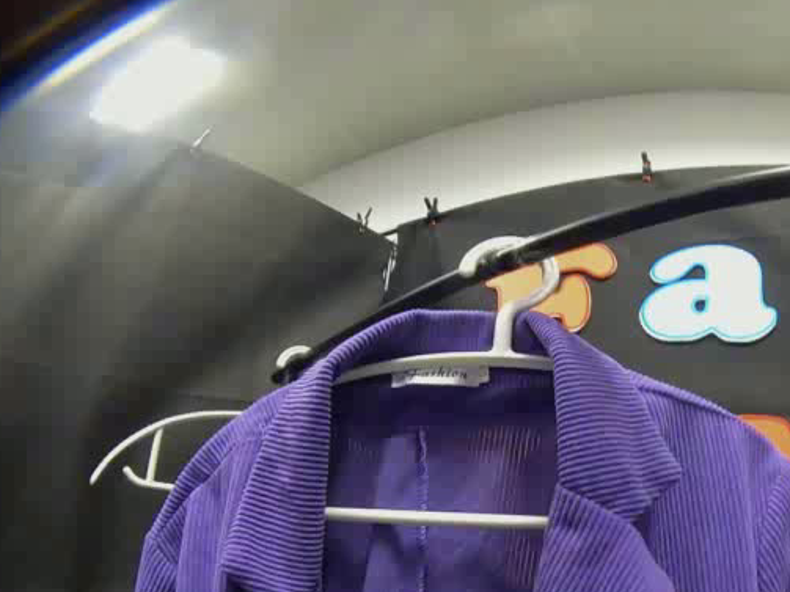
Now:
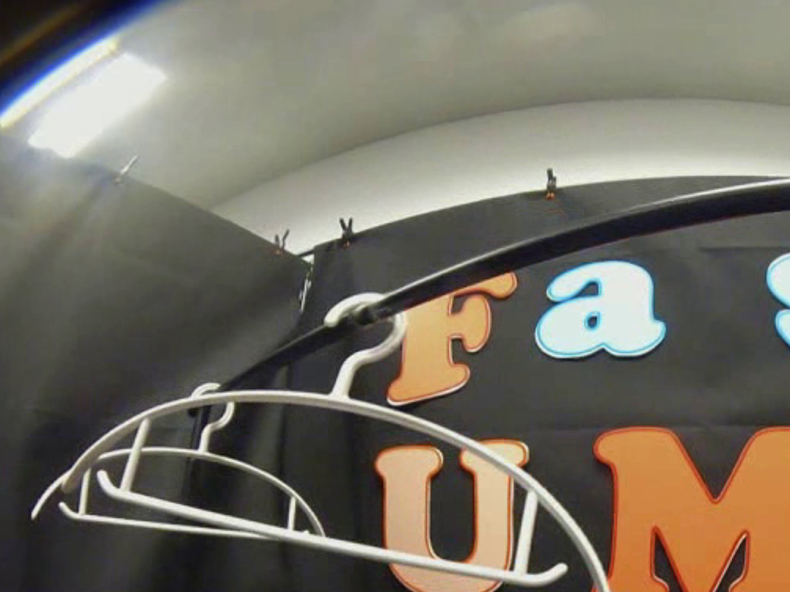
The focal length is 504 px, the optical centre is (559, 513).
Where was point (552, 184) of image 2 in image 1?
[646, 167]
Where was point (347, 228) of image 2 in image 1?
[432, 207]
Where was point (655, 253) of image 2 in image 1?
[762, 239]
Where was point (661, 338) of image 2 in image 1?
[773, 325]
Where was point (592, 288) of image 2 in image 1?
[698, 271]
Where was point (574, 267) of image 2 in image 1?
[678, 249]
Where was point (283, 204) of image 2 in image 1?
[365, 185]
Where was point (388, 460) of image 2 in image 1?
hidden
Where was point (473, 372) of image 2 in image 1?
hidden
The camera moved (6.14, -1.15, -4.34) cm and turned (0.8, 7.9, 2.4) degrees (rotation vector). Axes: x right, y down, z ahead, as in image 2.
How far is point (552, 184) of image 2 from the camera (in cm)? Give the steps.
In image 1: (646, 167)
Lens distortion: too large to triangulate
Depth by eye ≈ 100.3 cm
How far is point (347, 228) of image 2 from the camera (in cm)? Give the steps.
In image 1: (432, 207)
Lens distortion: too large to triangulate
Depth by eye ≈ 118.4 cm
